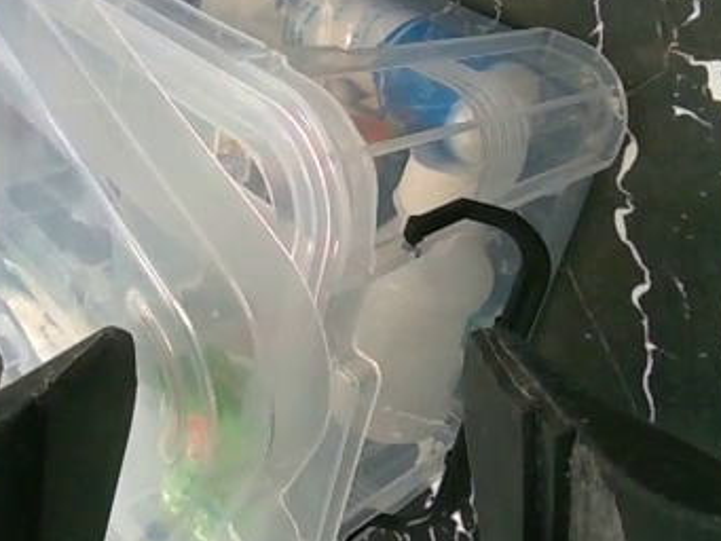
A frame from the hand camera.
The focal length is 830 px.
* **which farther the spot at pixel (x=519, y=108) or the spot at pixel (x=201, y=430):** The spot at pixel (x=519, y=108).
* **camera depth of the spot at pixel (x=163, y=110):** 0.161 m.
* **depth at the spot at pixel (x=123, y=360):** 0.138 m.
